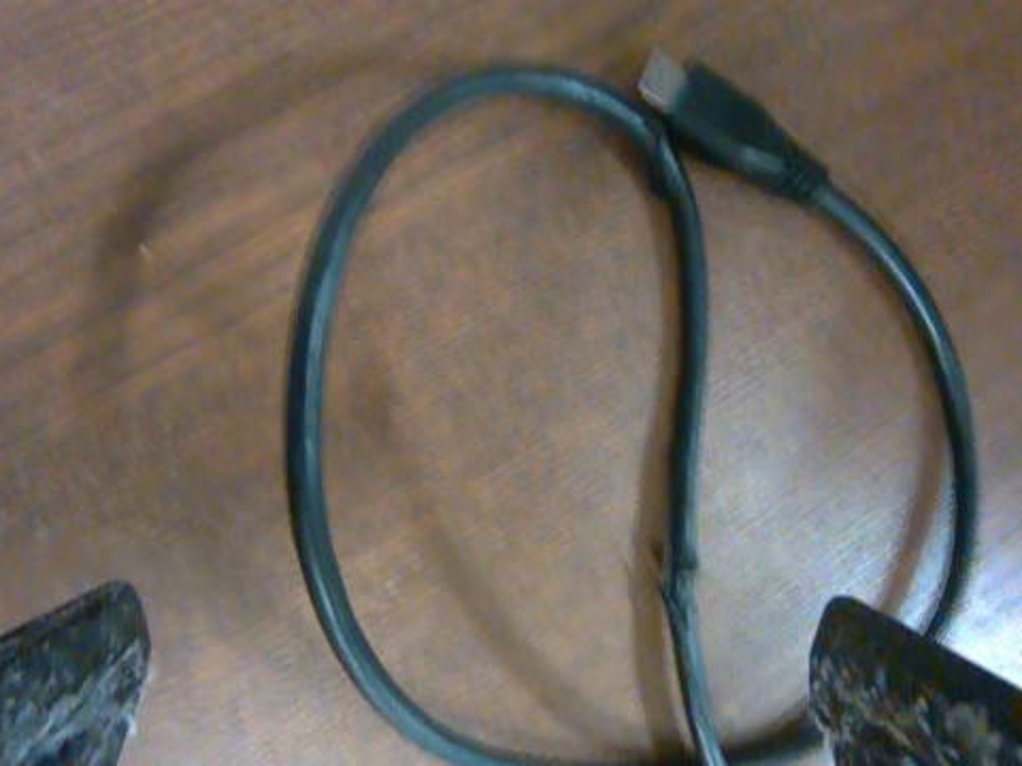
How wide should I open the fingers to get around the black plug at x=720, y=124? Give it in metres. About 0.016 m
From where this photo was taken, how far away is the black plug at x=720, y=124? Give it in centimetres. About 14.3 cm
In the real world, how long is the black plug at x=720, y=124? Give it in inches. About 1.8 in
